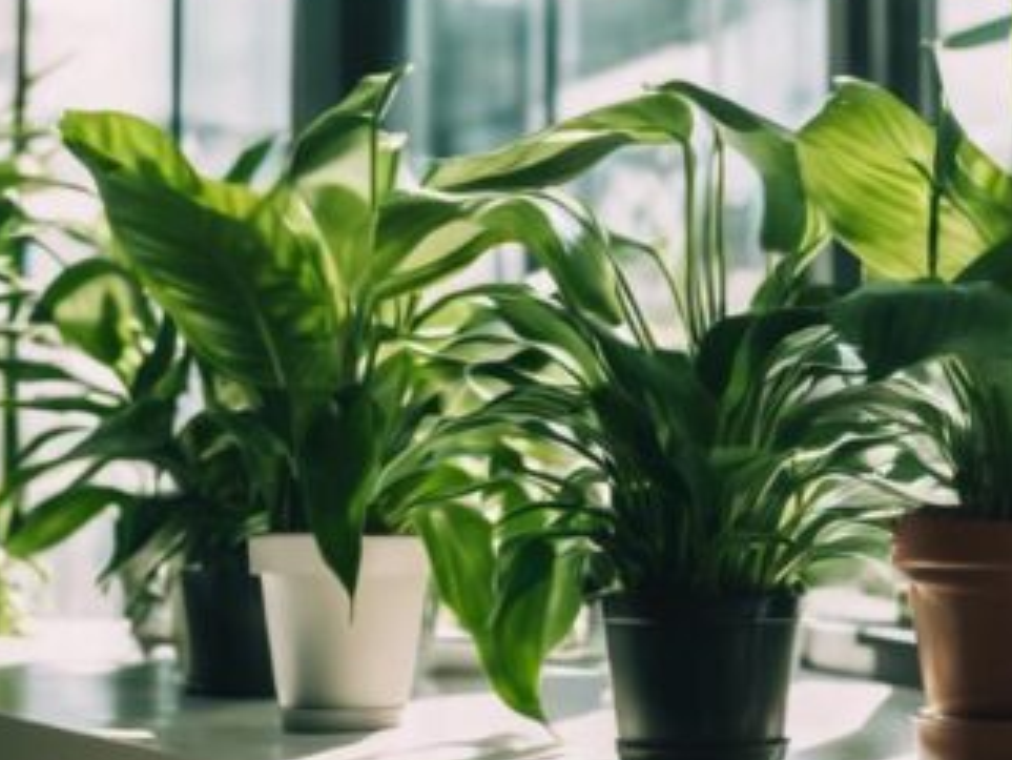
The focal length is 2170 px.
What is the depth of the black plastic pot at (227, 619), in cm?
179.3
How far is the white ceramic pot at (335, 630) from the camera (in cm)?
155.7
